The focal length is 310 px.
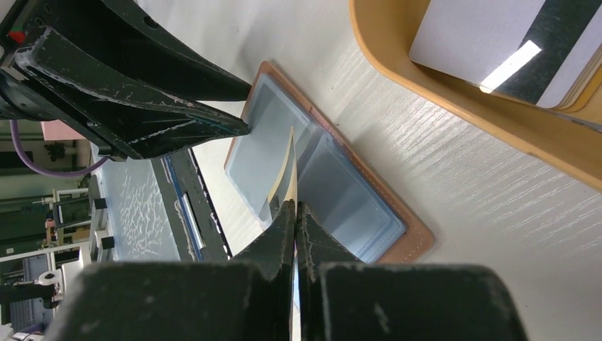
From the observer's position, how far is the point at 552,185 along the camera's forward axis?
0.340ft

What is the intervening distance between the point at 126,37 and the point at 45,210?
16.192ft

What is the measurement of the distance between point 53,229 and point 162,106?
487.7 cm

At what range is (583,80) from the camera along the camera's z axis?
0.08 m

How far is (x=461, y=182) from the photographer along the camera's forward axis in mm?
126

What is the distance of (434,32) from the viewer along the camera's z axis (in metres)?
0.11

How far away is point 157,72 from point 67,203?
4.70 meters

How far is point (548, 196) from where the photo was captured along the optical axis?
0.10 metres

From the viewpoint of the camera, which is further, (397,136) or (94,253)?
(94,253)

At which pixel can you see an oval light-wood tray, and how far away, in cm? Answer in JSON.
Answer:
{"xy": [397, 70], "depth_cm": 10.2}

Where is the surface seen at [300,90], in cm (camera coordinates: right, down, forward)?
(0.1, -5.2, 19.5)

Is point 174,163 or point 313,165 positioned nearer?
point 313,165

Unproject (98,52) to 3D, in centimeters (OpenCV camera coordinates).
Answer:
(-12.2, -7.2, 18.4)

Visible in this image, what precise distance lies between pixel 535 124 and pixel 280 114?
0.14m

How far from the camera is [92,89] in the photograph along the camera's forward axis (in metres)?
0.16

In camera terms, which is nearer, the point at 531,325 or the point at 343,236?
the point at 531,325

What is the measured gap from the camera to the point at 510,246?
114 millimetres

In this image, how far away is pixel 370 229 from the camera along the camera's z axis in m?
0.15
